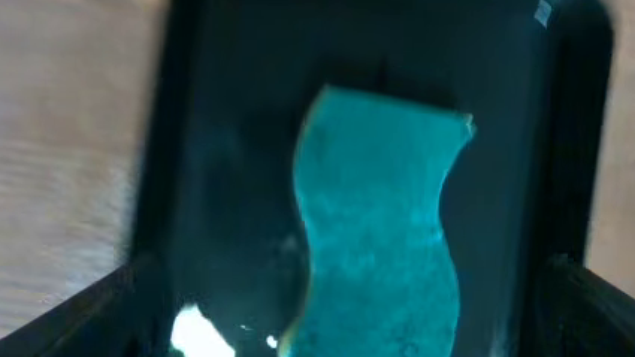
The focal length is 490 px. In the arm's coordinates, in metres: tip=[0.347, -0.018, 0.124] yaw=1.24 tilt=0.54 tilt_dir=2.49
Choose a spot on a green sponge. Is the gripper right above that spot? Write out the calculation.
Green sponge: pixel (380, 145)
Going straight down, the gripper lands at: (306, 205)
Offset right in the image ~ 0.030 m
Offset up in the image ~ 0.024 m
Image right, in the arm's axes = (cos(yaw), sin(yaw)) = (cos(1.24), sin(1.24)) = (0.325, 0.946)
Image up, in the arm's axes = (-sin(yaw), cos(yaw)) = (-0.946, 0.325)
Move = offset right * image right + offset up * image up = 0.030 * (0.325, 0.946) + 0.024 * (-0.946, 0.325) = (-0.013, 0.036) m
Goal = tip + move = (0.347, -0.018) + (-0.013, 0.036) = (0.334, 0.018) m
Length of the move = sqrt((-0.013)**2 + 0.036**2) = 0.038 m
Lined up (within 0.02 m)? 0.038 >= 0.02, so no
